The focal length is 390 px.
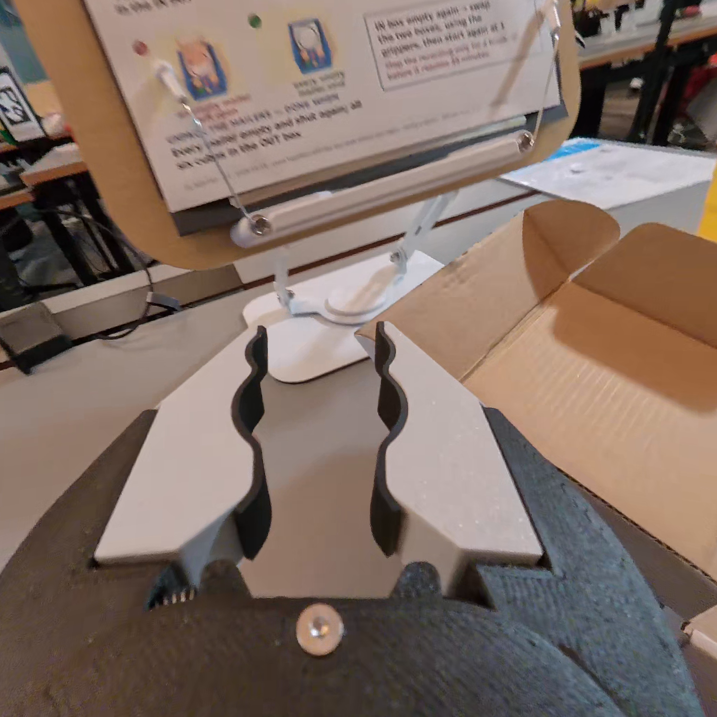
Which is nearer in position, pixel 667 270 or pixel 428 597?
pixel 428 597

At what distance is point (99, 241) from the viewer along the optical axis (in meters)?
2.267

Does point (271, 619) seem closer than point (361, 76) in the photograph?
Yes

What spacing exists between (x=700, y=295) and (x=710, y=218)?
0.217m

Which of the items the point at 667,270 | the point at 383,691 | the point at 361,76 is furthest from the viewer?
the point at 361,76

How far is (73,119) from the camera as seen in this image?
19.7 cm

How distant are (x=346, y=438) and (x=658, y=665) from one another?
226 millimetres

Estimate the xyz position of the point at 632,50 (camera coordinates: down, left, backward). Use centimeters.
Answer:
(-141.4, -124.1, -193.6)

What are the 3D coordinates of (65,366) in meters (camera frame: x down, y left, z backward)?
(0.010, 0.314, -0.384)

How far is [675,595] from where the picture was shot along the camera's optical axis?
14.0 centimetres

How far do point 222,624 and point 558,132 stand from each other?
36.4 centimetres

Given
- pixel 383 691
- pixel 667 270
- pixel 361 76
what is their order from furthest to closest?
pixel 361 76 → pixel 667 270 → pixel 383 691

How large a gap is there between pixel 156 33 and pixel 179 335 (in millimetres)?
269

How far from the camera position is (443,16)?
0.823ft

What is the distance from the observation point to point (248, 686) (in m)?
0.043

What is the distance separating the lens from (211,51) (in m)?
0.209

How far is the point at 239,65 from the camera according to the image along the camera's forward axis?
0.215 meters

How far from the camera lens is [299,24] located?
0.731 feet

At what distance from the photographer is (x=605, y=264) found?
9.08 inches

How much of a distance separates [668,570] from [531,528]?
4.15 inches

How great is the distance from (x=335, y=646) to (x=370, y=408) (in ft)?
0.799

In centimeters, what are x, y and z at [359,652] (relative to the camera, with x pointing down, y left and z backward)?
(3.7, 0.0, -4.8)

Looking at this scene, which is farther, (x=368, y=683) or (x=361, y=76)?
(x=361, y=76)
